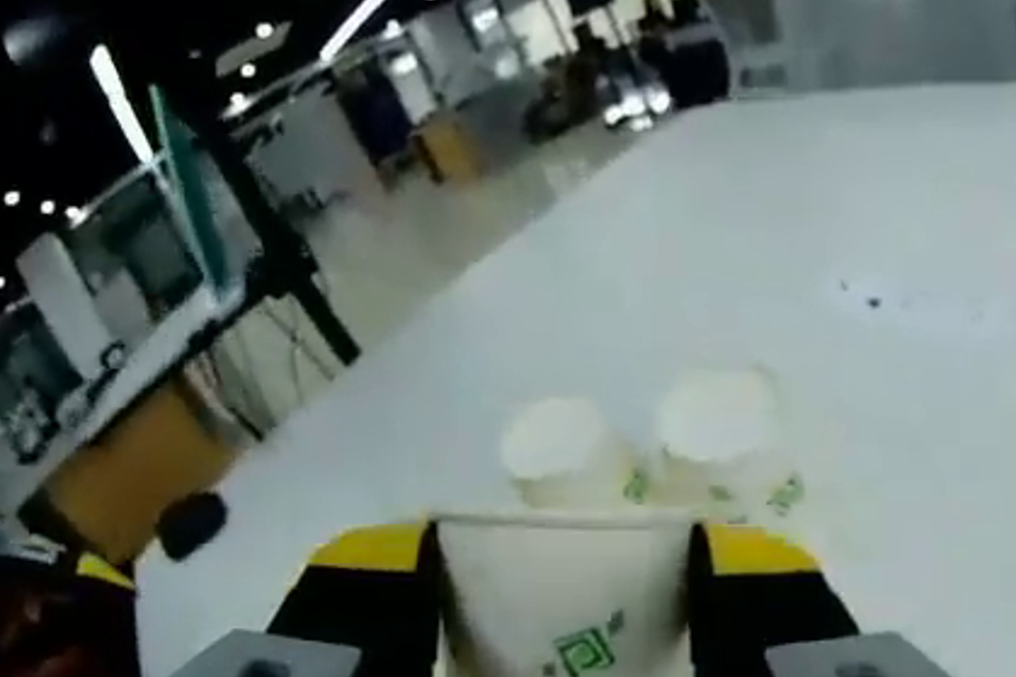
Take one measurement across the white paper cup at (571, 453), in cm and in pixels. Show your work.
Physical size: about 5.6 cm
Edge pixels: (500, 453), (631, 453)
Size in the image = 631 - 500 = 131 px
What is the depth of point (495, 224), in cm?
365.5
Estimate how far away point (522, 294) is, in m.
0.56
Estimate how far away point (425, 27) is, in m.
4.51
